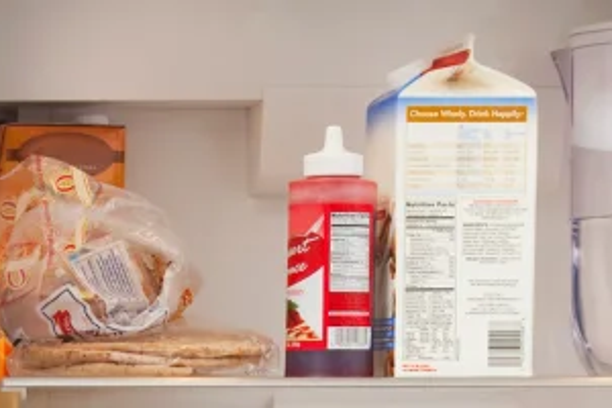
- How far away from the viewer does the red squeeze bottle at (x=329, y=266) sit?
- 1.66 m
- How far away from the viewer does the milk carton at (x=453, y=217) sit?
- 1.64 m
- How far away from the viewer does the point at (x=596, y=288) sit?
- 1.75 m
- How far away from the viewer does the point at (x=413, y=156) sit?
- 1.64 m
